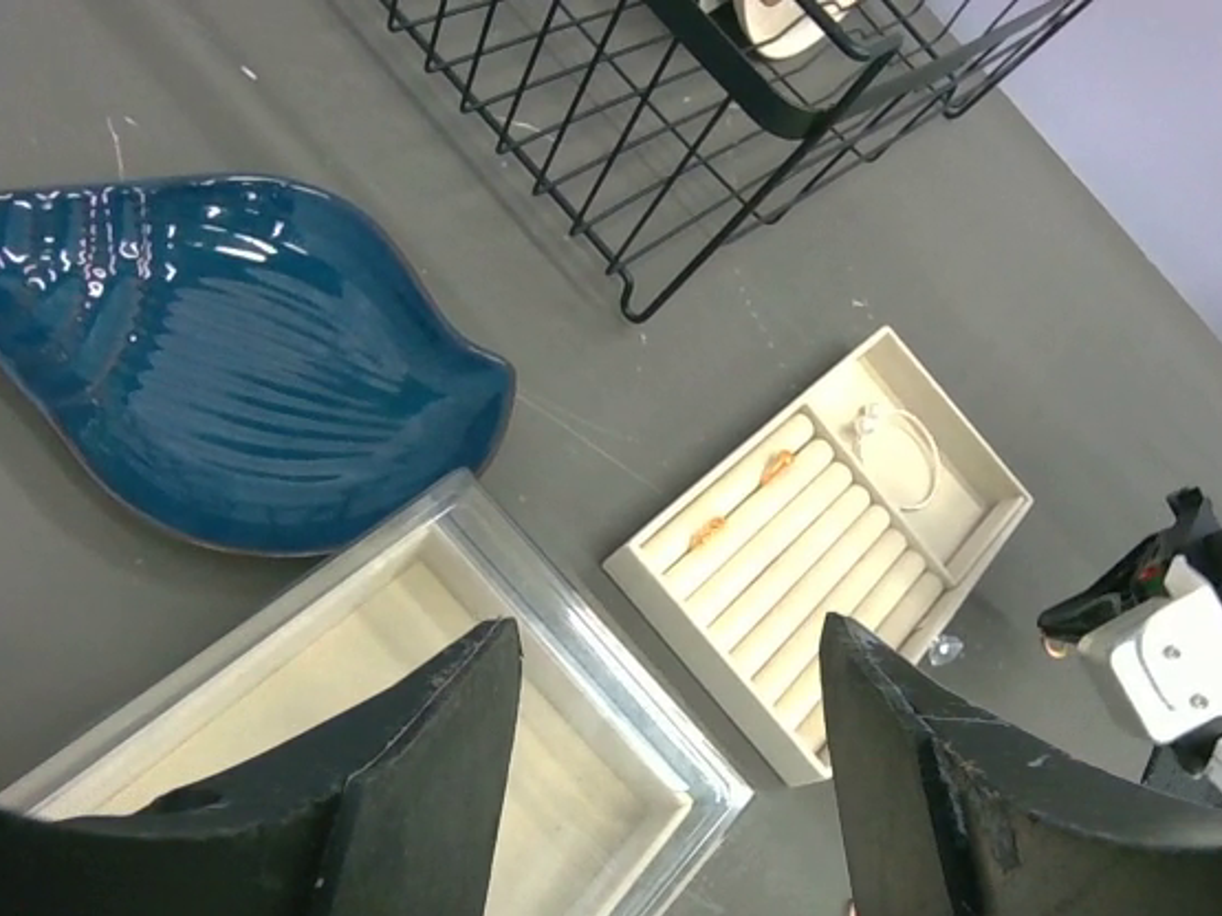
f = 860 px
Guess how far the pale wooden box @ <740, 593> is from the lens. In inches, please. 15.7 inches.
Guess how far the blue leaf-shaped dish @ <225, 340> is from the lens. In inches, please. 13.2 inches.
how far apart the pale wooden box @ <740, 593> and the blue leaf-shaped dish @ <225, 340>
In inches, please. 9.5 inches.
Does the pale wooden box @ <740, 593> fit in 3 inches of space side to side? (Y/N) N.
